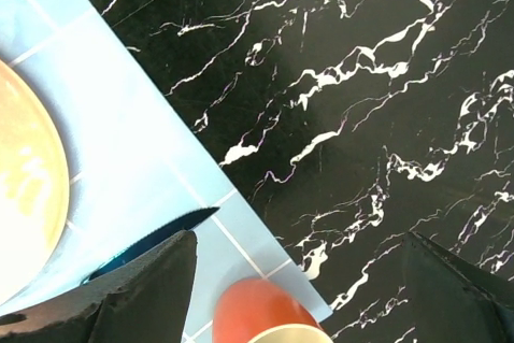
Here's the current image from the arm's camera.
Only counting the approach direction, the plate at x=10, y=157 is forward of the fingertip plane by 11.4 centimetres.
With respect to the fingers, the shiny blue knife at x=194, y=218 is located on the left.
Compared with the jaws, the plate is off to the left.
